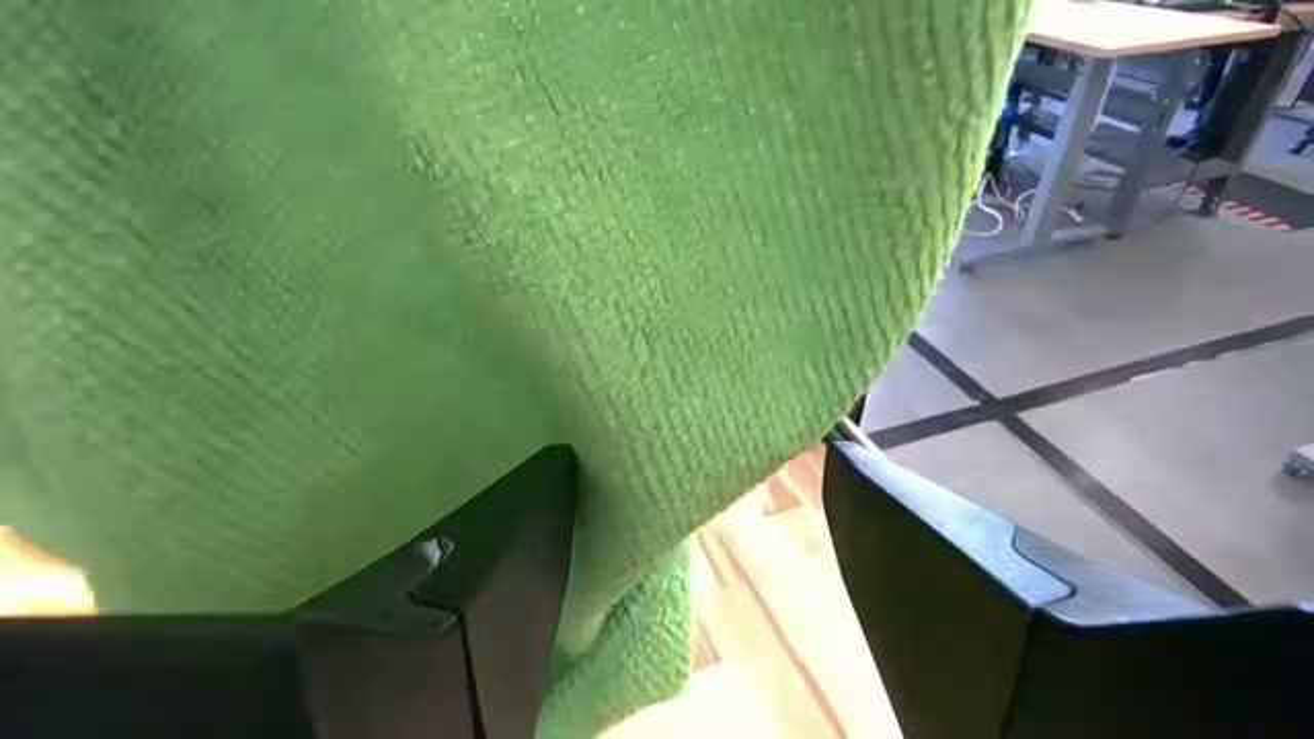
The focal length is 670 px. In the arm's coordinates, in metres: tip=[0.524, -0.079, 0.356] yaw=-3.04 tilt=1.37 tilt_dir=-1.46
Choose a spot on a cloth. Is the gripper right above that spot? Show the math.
Cloth: pixel (616, 245)
Where the gripper would land: (717, 479)
Gap right in the picture ≈ -0.014 m
Gap up in the picture ≈ 0.007 m
Picture right, in the arm's axes = (cos(yaw), sin(yaw)) = (cos(-3.04), sin(-3.04)) = (-0.995, -0.101)
Picture up, in the arm's axes = (-sin(yaw), cos(yaw)) = (0.101, -0.995)
Move = gap right * picture right + gap up * picture up = -0.014 * (-0.995, -0.101) + 0.007 * (0.101, -0.995) = (0.015, -0.006) m
Goal = tip + move = (0.524, -0.079) + (0.015, -0.006) = (0.539, -0.085) m
Length of the move = sqrt(0.015^2 + (-0.006)^2) = 0.016 m
Lined up (within 0.02 m)? 0.016 < 0.02, so yes
